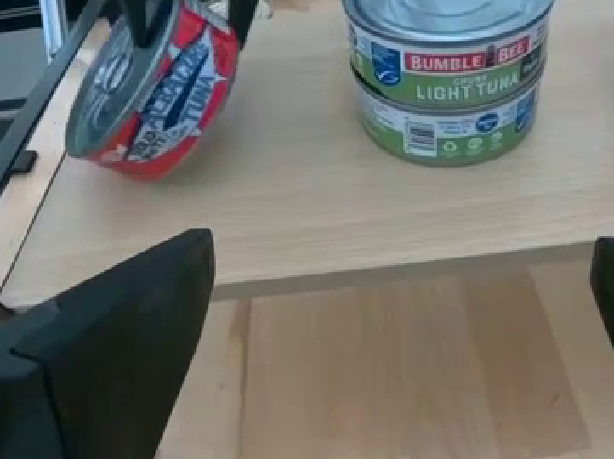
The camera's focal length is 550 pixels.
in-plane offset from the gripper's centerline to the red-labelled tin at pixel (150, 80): 0.09 m to the left / 0.01 m up
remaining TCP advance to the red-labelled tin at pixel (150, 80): 0.11 m
